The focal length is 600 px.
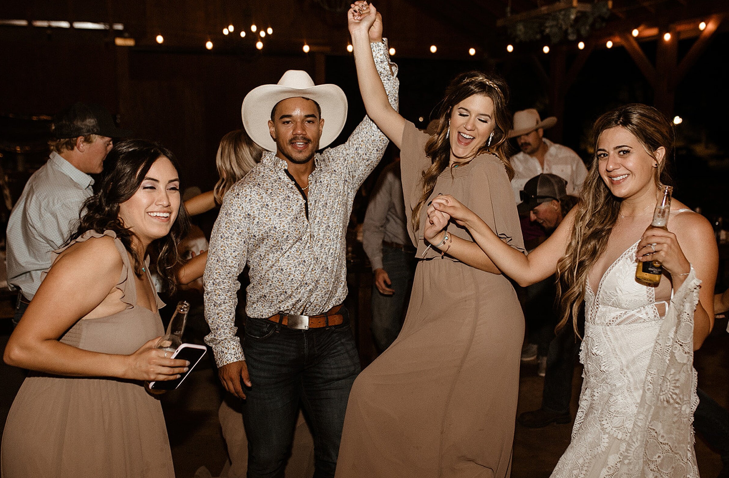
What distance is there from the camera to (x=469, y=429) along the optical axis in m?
2.17

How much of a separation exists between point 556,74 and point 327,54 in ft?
14.6

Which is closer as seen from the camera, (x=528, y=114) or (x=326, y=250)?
(x=326, y=250)

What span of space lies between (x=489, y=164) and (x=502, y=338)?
63cm

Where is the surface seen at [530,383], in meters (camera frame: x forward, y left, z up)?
(4.66, -1.28, -1.12)

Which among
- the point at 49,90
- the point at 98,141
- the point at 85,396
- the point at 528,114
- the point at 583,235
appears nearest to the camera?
the point at 85,396

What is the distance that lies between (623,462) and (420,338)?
77cm

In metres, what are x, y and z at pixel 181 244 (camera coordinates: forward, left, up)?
(3.00, 0.91, -0.02)

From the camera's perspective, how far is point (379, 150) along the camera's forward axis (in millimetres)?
2638

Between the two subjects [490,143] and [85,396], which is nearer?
[85,396]

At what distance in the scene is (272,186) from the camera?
2.40 metres

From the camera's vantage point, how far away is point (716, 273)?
74.5 inches

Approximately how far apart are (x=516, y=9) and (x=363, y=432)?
34.7 ft

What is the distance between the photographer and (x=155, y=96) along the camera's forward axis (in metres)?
10.4

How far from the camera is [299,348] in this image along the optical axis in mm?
2461

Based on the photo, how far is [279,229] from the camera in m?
2.36

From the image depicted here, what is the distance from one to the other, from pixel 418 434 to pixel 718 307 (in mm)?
1281

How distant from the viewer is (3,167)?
9435 millimetres

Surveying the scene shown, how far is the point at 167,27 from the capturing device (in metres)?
10.1

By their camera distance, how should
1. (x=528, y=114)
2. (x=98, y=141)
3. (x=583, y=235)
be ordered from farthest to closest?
(x=528, y=114)
(x=98, y=141)
(x=583, y=235)

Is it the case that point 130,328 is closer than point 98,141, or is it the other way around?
point 130,328

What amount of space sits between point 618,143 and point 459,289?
0.74 m

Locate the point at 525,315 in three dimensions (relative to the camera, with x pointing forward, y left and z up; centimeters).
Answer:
(490, -132, -63)
